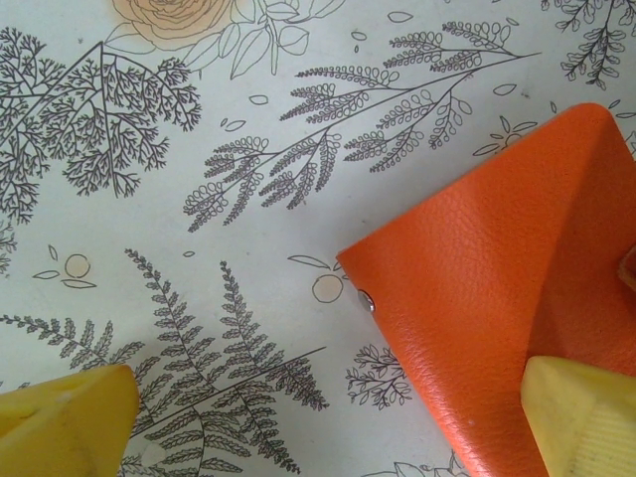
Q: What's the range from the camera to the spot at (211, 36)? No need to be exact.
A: 12 cm
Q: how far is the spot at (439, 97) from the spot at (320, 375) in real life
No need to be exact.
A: 9 cm
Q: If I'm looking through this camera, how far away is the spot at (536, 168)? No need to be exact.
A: 9 cm
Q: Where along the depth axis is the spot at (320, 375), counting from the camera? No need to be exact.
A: 11 cm
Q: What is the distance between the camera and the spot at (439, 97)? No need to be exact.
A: 11 cm
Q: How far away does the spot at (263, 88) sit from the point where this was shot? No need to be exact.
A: 11 cm
